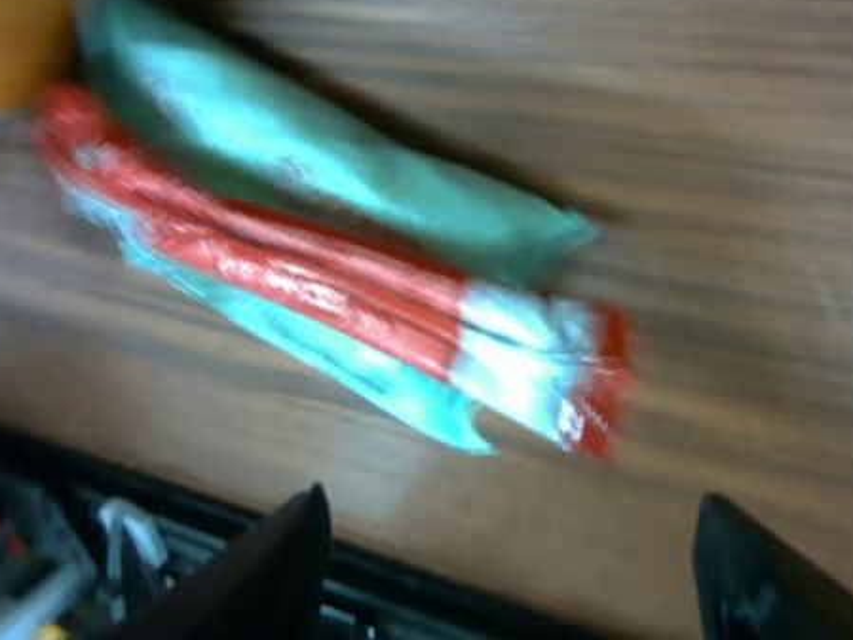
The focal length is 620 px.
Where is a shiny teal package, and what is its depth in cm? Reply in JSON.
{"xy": [253, 135], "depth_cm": 14.2}
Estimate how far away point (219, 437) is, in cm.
26.1
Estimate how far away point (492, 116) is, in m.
0.142
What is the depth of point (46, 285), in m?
0.246
